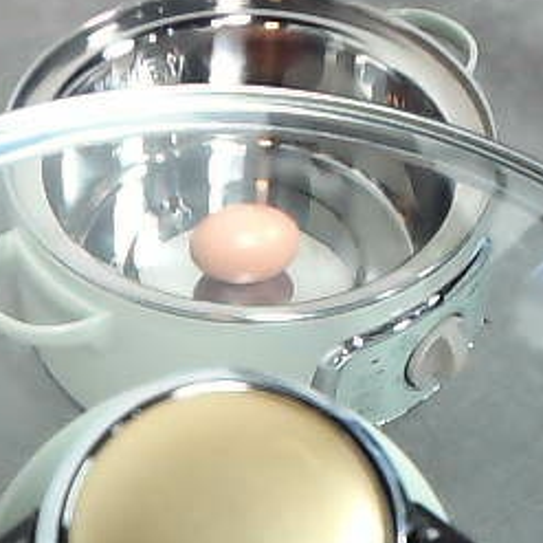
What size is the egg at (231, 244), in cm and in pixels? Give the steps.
Actual size ≈ 5.6 cm
Edge pixels: (190, 244), (297, 244)
Size in pixels = 297 - 190 = 107 px
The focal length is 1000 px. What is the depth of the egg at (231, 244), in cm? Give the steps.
Distance from the camera = focal length * actual size / size in pixels = 1000 * 5.6 / 107 = 52.3 cm
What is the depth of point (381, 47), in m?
0.535
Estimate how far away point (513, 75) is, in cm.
71.5
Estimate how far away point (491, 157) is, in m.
0.195
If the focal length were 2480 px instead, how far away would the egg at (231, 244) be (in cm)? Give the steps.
Distance from the camera = focal length * actual size / size in pixels = 2480 * 5.6 / 107 = 129.8 cm
